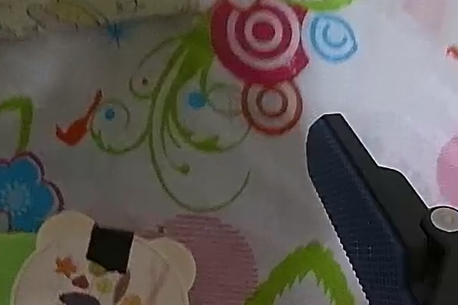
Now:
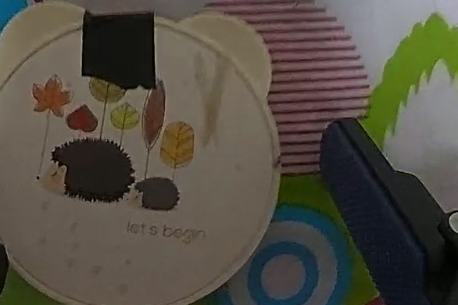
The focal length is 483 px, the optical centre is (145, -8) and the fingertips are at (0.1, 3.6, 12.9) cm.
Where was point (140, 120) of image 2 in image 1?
[113, 289]
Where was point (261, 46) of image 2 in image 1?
[191, 260]
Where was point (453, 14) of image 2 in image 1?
[328, 241]
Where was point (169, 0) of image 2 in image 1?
[142, 215]
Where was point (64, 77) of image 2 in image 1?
[75, 257]
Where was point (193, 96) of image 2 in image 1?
[146, 282]
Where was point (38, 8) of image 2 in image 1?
[66, 214]
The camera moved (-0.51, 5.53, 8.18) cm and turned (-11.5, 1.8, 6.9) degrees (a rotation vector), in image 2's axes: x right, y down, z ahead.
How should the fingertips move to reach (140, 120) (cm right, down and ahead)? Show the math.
In image 1: (113, 289)
Lens distortion: too large to triangulate
Depth ≈ 10.8 cm
Right of the camera = (x - centre x) · depth / focal length = (140 - 145) · 10.8 / 483 = -0.1 cm
Down from the camera = (y - centre y) · depth / focal length = (120 - (-8)) · 10.8 / 483 = 2.9 cm
Offset = (right, down, depth) - fingertips = (-0.1, 2.9, 10.8) - (0.1, 3.6, 12.9) = (-0.2, -0.7, -2.1) cm
Between the fingers? maybe
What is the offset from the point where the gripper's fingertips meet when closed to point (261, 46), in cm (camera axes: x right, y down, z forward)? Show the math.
In image 1: (191, 260)
Lens distortion: too large to triangulate
Depth ≈ 11.6 cm
Right of the camera = (x - centre x) · depth / focal length = (261 - 145) · 11.6 / 483 = 2.8 cm
Down from the camera = (y - centre y) · depth / focal length = (46 - (-8)) · 11.6 / 483 = 1.3 cm
Offset = (right, down, depth) - fingertips = (2.8, 1.3, 11.6) - (0.1, 3.6, 12.9) = (2.7, -2.3, -1.3) cm
Between the fingers? no
